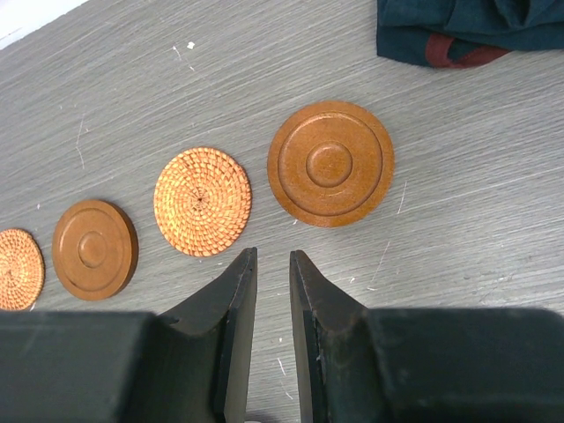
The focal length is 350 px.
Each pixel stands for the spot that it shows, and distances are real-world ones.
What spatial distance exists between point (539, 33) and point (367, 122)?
0.130 m

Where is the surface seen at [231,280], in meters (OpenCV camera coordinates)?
(-0.014, 0.020, 0.105)

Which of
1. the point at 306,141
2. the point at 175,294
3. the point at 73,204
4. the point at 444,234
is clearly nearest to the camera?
the point at 444,234

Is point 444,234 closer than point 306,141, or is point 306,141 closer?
point 444,234

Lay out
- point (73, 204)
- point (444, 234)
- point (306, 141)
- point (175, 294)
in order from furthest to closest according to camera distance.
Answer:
point (73, 204), point (175, 294), point (306, 141), point (444, 234)

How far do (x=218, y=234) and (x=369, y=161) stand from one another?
6.07 inches

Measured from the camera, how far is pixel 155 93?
1.191 feet

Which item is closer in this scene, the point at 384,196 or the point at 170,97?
the point at 384,196

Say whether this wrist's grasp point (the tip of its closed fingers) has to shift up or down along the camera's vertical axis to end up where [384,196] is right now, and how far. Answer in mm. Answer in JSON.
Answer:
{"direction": "up", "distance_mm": 34}

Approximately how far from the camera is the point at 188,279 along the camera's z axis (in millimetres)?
347

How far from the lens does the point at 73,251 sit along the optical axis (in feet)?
1.251

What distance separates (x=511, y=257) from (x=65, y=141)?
0.462 metres

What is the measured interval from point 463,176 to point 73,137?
406 millimetres

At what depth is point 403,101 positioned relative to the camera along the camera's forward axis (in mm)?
291

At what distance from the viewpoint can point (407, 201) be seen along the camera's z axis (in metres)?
0.288

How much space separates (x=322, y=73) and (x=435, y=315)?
1.019 ft

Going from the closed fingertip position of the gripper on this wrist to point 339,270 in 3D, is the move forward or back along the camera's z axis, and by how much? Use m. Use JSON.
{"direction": "forward", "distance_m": 0.154}

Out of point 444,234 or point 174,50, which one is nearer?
point 444,234

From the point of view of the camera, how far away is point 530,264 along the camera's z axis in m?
0.261

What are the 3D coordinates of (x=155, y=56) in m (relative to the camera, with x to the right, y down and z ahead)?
(-0.129, -0.168, 0.364)

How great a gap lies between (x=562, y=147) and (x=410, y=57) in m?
0.133

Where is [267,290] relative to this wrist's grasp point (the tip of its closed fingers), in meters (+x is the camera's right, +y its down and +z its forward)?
(-0.007, 0.052, 0.173)

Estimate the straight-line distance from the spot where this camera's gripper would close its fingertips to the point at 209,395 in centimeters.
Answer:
8.8

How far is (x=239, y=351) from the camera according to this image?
0.302 ft

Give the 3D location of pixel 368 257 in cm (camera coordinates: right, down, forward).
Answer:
(7.8, 3.6, 29.6)

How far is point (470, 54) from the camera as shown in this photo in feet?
0.892

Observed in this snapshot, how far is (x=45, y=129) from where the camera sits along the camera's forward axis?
0.408 m
